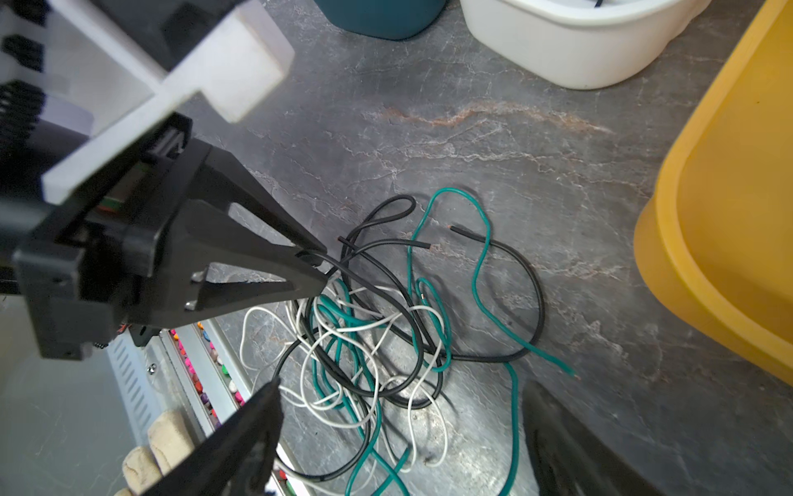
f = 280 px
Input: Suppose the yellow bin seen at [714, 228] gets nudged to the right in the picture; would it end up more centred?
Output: no
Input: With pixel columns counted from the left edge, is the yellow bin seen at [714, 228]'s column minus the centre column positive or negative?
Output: positive
